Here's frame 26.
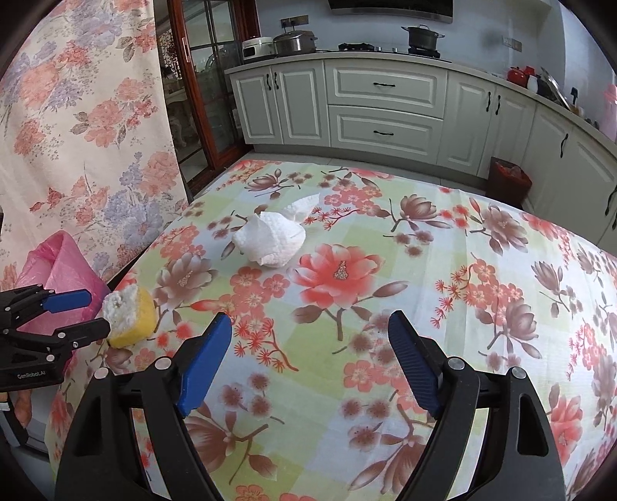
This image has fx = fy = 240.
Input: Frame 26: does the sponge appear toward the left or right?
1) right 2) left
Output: 2
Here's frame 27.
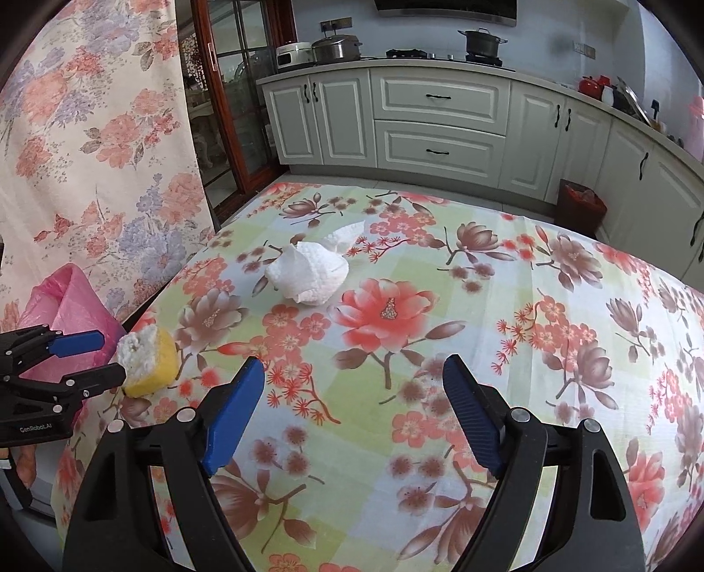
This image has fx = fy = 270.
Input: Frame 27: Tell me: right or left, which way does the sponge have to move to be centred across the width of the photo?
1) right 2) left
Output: 1
